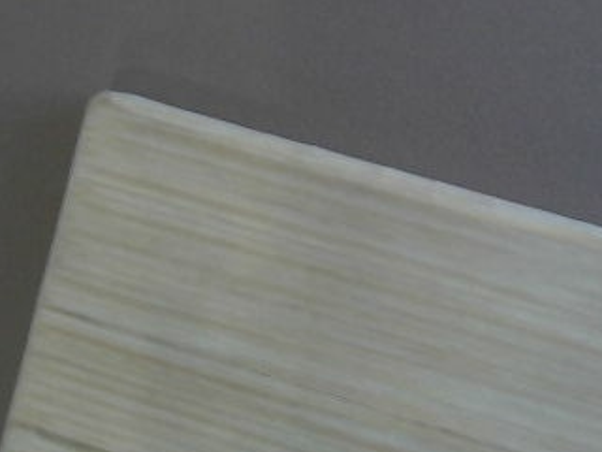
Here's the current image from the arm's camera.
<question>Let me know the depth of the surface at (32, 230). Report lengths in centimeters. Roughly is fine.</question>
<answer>18 cm</answer>
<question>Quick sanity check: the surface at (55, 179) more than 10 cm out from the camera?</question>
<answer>Yes</answer>
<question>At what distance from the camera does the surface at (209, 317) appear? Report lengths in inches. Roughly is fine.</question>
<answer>6 in</answer>
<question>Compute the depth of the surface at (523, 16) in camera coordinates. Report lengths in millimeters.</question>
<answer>162 mm</answer>
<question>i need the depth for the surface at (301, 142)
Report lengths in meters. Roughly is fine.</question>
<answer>0.17 m</answer>
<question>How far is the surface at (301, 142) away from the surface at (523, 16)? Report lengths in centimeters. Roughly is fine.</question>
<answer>5 cm</answer>
